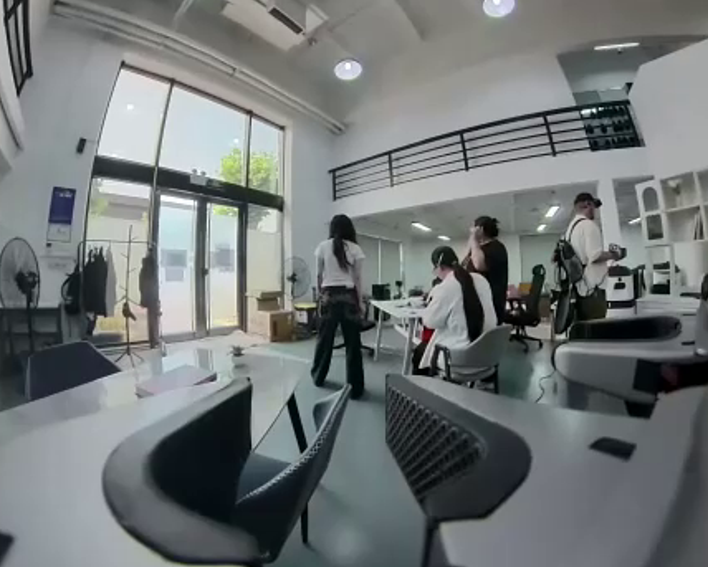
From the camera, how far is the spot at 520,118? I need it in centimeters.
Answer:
348.1
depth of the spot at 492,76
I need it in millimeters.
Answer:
3622
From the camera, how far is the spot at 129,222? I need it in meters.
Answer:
2.667
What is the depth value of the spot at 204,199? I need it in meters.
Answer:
3.631
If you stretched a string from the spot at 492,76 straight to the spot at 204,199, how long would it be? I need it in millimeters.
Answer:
5826
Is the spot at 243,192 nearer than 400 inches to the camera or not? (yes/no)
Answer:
Yes.
